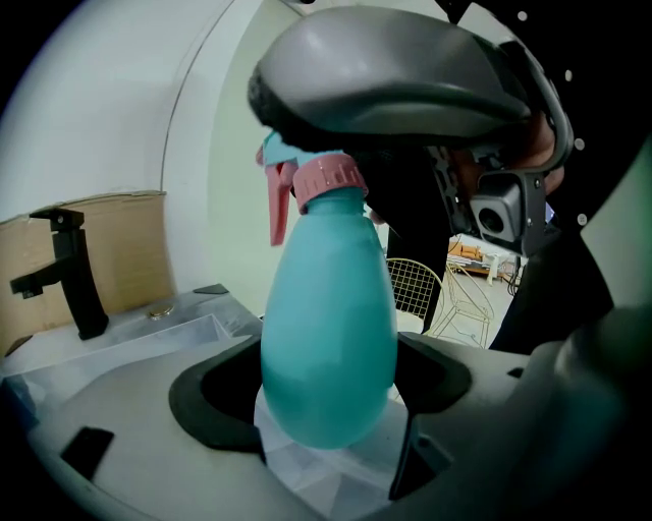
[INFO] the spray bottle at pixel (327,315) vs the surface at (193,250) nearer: The spray bottle at pixel (327,315).
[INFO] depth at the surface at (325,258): 6.6 centimetres.
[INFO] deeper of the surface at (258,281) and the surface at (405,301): The surface at (405,301).
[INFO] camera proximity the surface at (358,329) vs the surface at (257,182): The surface at (358,329).
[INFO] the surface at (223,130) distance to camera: 38.3 centimetres.
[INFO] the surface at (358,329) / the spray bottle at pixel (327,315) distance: 1.5 centimetres.
